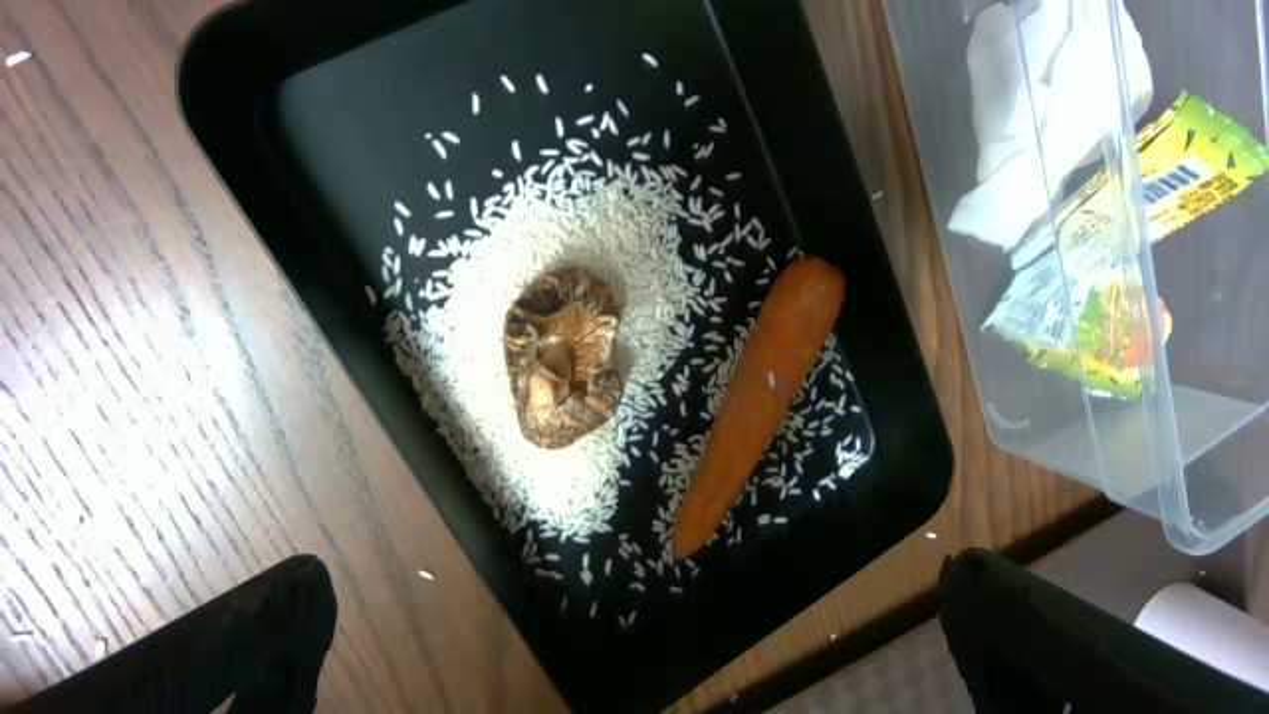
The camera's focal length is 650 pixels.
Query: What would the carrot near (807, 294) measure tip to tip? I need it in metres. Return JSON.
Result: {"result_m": 0.136}
